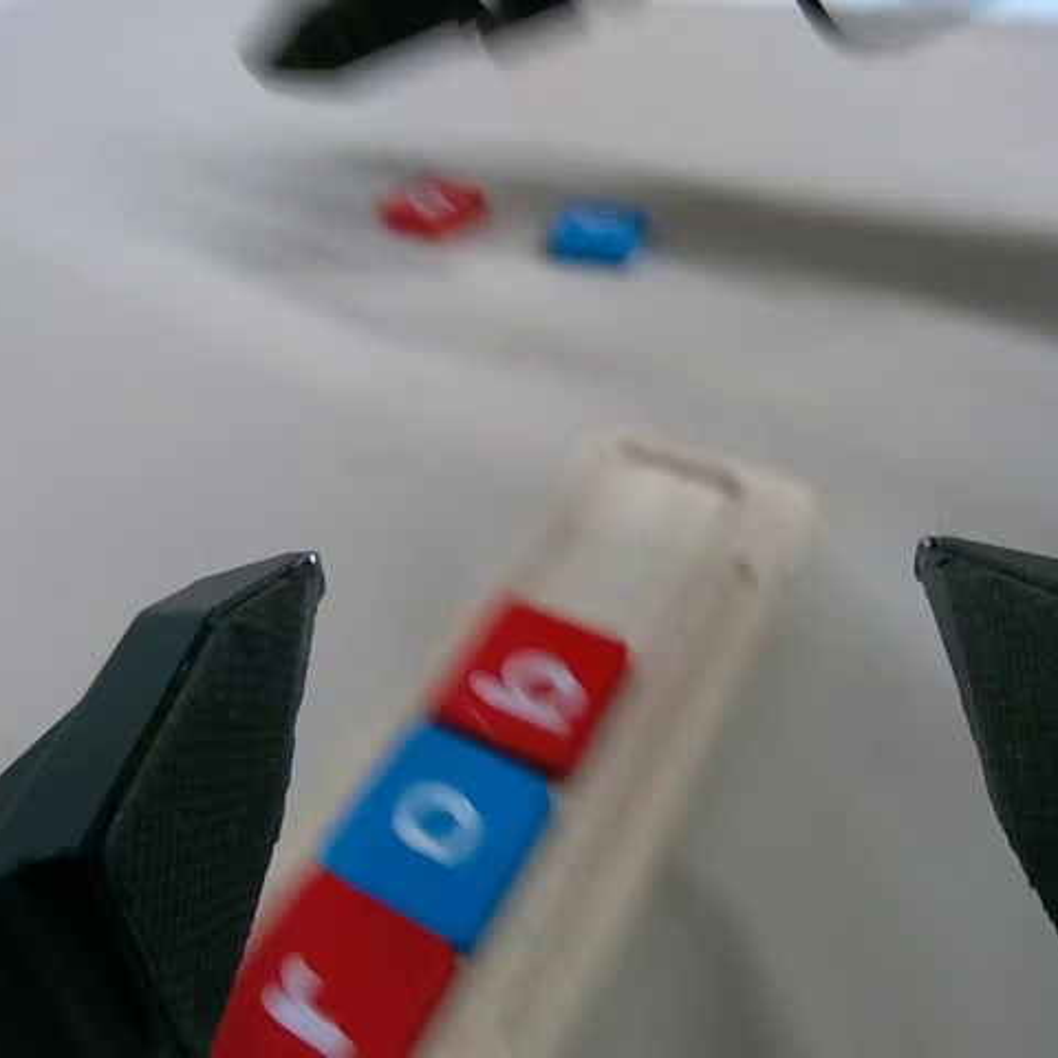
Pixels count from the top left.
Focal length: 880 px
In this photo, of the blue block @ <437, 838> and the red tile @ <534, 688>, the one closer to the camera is the blue block.
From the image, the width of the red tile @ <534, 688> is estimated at 3 centimeters.
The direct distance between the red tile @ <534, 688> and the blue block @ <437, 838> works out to 3 centimeters.
